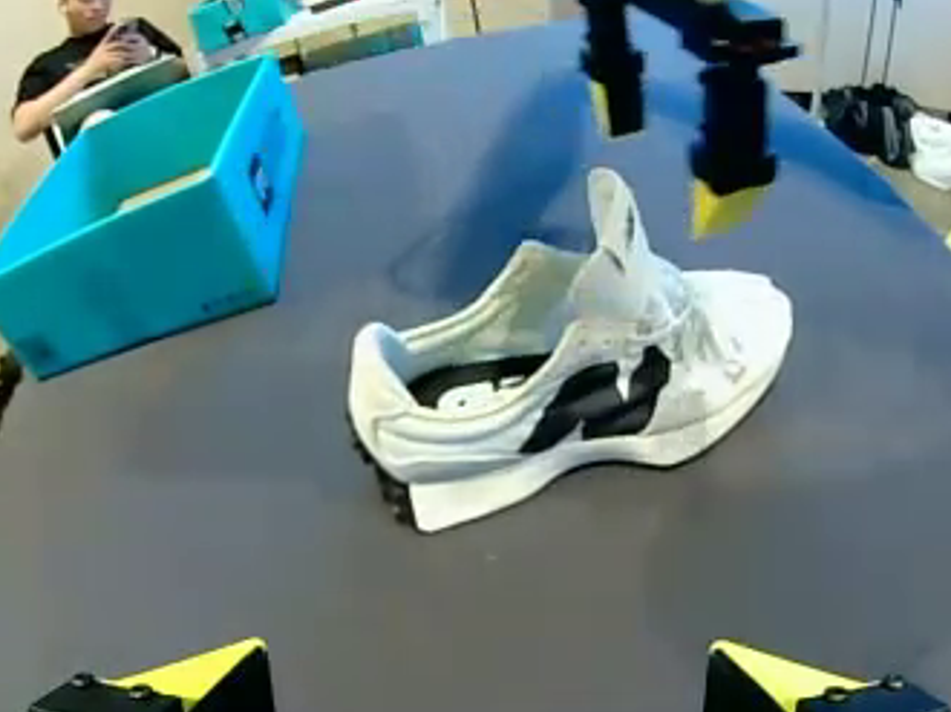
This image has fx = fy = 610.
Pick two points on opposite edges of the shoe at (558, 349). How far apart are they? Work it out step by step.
True size ~ 13.8 cm
Edges: (503, 269), (637, 464)
Size in pixels = sqrt((637 - 503)**2 + (464 - 269)**2) = 237 px
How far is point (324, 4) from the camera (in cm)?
154.5
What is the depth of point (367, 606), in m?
0.339
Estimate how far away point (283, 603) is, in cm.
34.6
